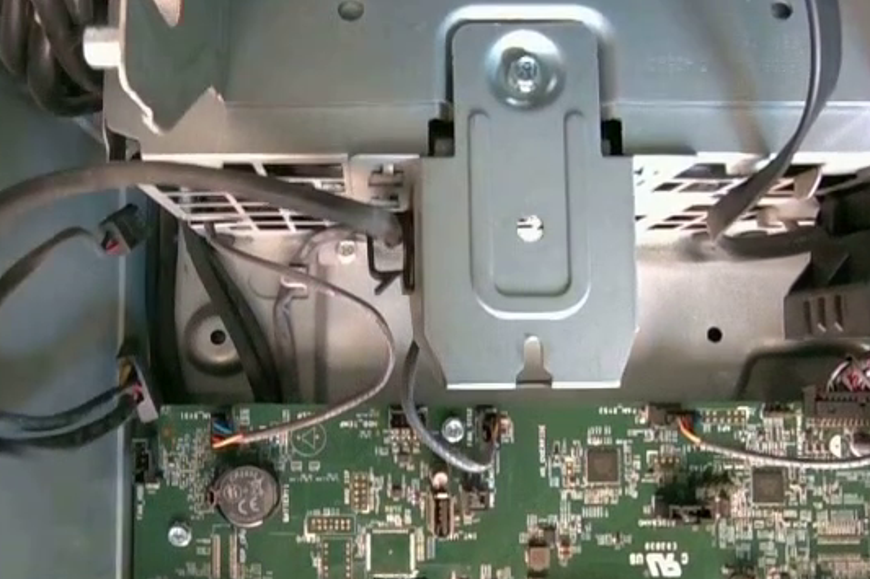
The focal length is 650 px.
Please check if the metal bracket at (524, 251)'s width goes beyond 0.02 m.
yes

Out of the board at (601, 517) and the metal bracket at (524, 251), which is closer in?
metal bracket

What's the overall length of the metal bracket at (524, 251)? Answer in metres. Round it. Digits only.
0.08

